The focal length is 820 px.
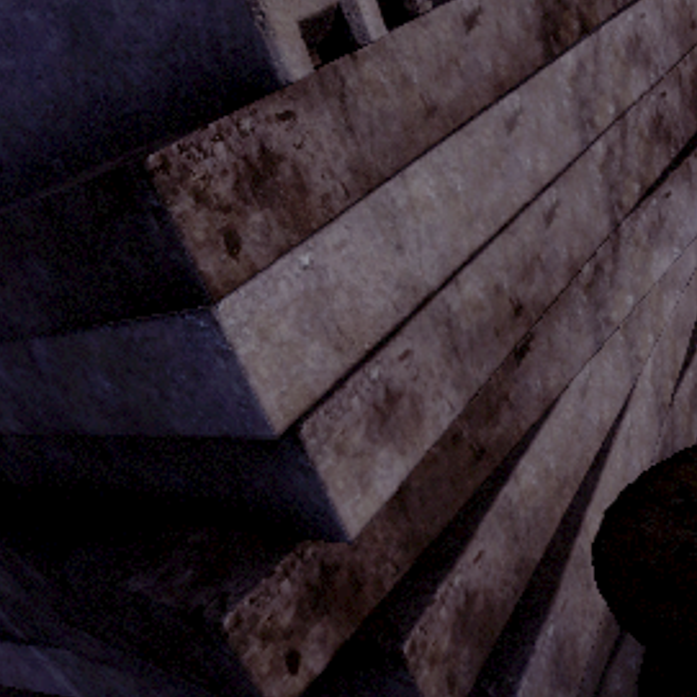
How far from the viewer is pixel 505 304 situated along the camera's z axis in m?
2.33

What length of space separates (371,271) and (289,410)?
0.42 m

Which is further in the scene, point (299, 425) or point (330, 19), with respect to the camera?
point (330, 19)

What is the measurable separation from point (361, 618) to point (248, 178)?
1080mm

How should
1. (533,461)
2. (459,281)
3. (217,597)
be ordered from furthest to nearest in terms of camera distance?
(533,461) > (459,281) > (217,597)

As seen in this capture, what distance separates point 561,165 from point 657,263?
71cm

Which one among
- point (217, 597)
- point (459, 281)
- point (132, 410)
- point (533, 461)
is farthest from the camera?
point (533, 461)

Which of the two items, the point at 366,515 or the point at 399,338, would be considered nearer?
the point at 366,515

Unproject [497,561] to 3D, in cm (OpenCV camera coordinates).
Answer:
(41, 60, 223)

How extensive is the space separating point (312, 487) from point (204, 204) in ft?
2.05

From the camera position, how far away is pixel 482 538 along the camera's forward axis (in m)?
2.17

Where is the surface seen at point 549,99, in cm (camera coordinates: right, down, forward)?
(62, -76, 262)

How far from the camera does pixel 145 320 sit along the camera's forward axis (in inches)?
68.2

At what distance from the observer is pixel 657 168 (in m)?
3.23

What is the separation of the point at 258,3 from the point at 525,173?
107cm

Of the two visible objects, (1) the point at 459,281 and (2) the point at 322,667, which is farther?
(1) the point at 459,281

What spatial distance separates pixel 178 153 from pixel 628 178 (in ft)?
6.47

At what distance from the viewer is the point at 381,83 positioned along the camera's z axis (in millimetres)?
2069

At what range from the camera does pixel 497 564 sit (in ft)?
7.30

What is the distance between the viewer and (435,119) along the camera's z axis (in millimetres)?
2235

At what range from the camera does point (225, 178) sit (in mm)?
1664

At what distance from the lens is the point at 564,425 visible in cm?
263

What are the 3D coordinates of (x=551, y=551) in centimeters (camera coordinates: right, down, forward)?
(62, 62, 245)
